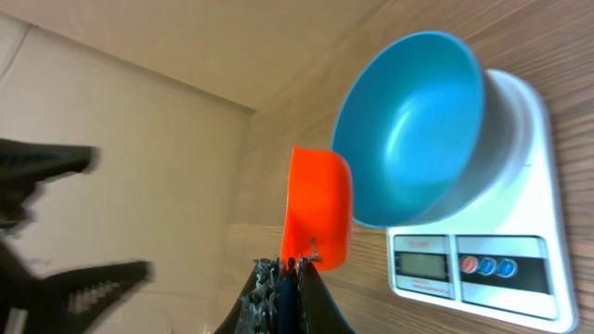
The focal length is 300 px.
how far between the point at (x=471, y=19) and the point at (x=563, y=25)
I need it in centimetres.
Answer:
approx. 9.8 cm
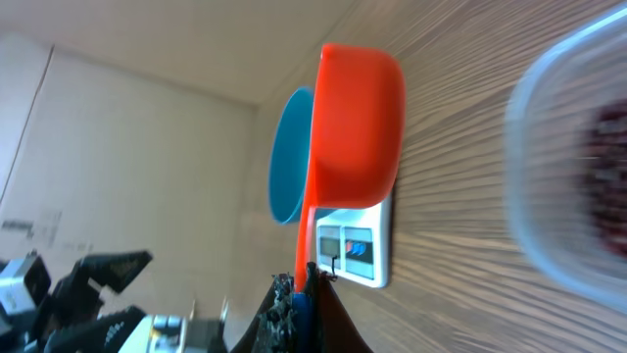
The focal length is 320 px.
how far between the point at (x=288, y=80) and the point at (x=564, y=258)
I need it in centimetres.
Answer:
approx. 78.1 cm
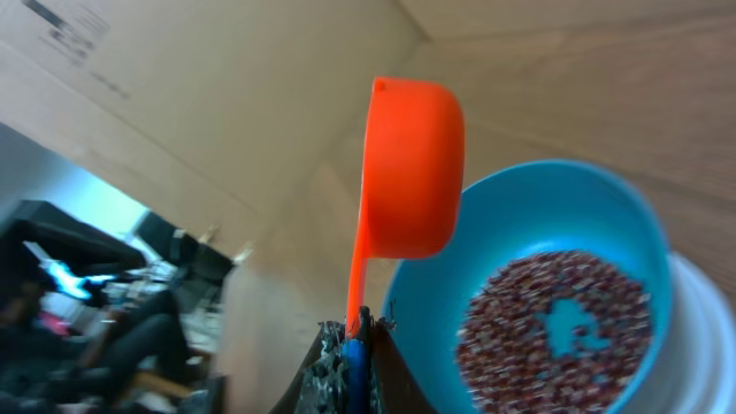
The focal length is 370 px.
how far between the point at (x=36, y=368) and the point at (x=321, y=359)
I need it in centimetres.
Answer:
approx. 29.0 cm
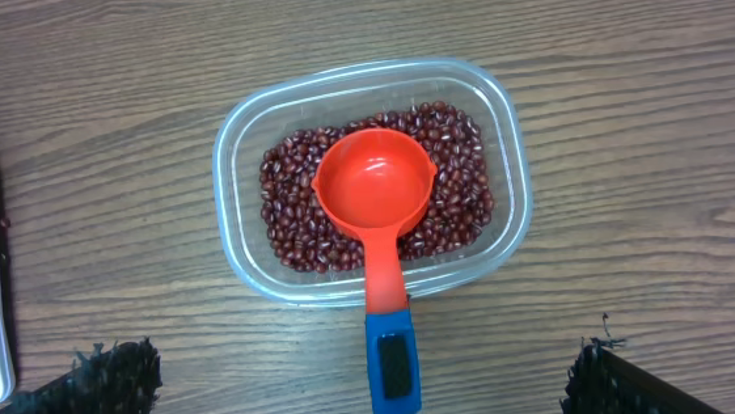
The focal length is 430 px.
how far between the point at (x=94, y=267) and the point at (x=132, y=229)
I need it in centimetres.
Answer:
approx. 3.7 cm
